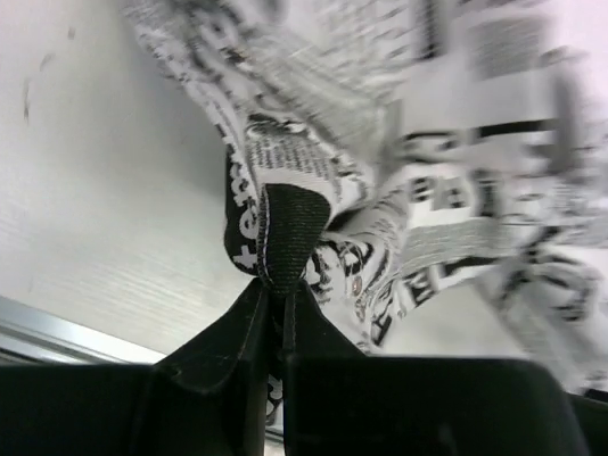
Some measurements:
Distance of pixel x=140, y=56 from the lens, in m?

Somewhere near 0.289 meters.

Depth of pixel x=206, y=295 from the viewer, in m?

Roughly 0.333 meters.

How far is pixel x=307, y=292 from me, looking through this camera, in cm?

Depth: 12.9 centimeters.

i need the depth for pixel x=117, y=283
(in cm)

It's about 30.6 centimeters away.

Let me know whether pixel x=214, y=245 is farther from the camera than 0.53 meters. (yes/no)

No

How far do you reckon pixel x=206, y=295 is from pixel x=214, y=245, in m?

That's roughly 0.039 meters.

